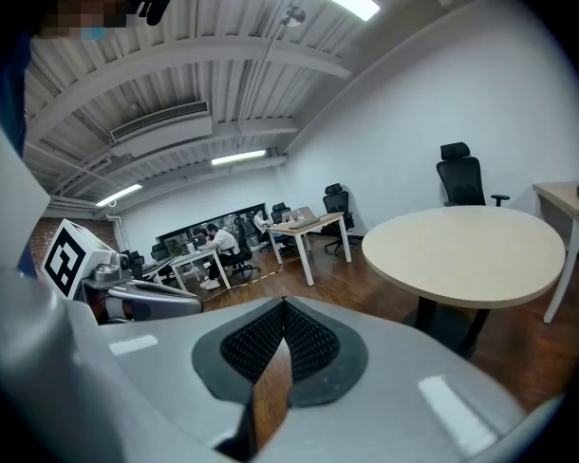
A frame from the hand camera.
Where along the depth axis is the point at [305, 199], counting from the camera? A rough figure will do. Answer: About 356 cm
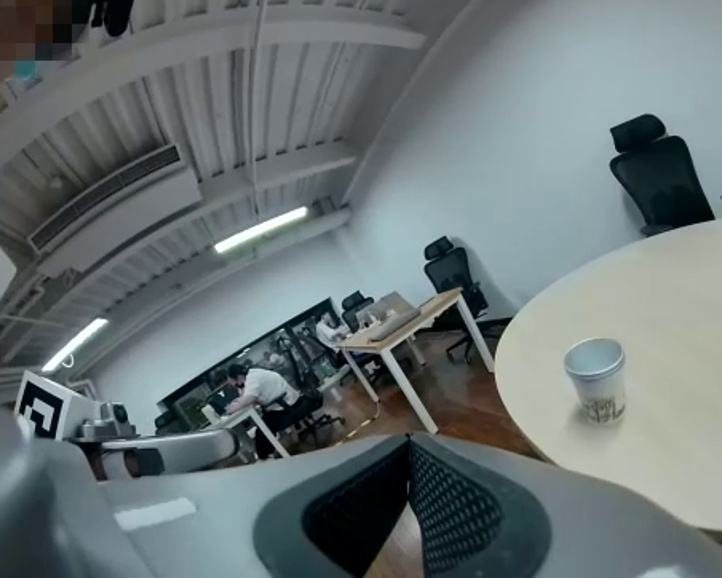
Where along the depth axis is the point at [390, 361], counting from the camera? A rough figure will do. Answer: About 133 cm
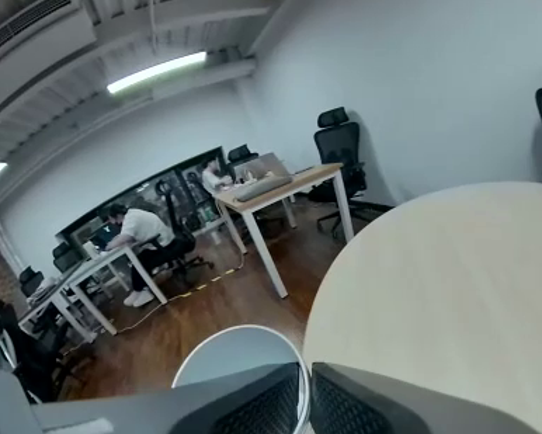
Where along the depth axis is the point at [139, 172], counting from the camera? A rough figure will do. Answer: About 330 cm
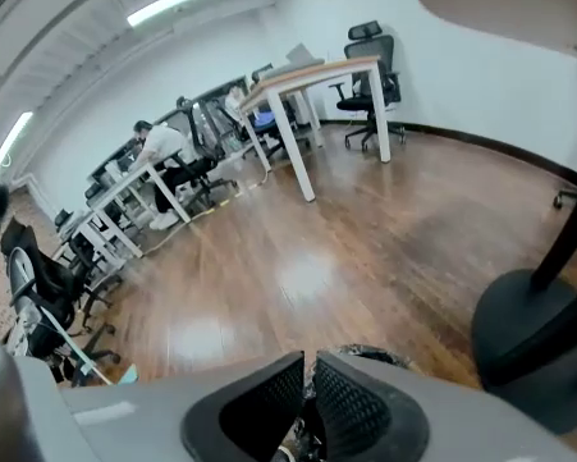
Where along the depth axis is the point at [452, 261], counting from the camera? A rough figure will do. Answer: About 53 cm
